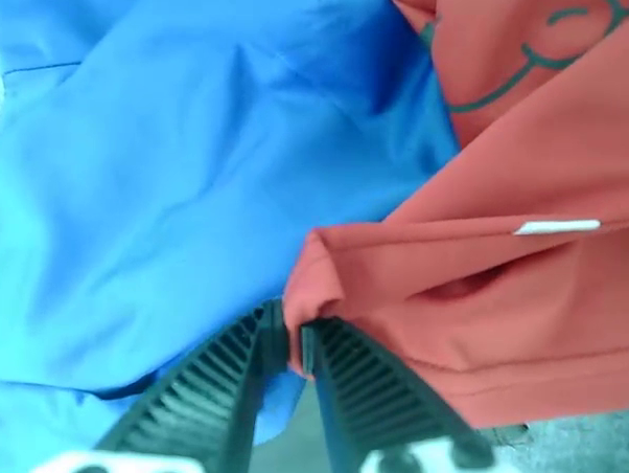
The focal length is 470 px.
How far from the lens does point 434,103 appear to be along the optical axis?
0.551 ft

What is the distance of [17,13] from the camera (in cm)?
16.2

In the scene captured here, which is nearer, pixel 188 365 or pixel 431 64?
pixel 188 365

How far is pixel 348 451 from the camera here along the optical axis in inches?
3.24

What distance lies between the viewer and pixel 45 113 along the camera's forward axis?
160 millimetres

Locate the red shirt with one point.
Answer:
(529,296)

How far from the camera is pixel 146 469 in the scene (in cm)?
7.2

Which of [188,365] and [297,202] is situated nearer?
[188,365]

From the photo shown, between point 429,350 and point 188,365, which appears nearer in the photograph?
point 188,365

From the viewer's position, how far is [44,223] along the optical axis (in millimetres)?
155

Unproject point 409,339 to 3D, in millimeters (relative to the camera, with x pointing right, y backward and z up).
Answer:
(31, -154, -34)

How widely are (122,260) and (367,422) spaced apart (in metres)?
0.10

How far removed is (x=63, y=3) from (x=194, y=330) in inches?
4.78

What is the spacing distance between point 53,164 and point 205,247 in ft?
0.19

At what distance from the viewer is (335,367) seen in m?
0.10

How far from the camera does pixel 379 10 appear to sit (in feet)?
0.50

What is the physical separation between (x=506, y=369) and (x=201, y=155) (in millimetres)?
124

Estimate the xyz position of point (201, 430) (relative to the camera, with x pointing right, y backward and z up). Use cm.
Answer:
(-2.0, -8.5, -3.5)
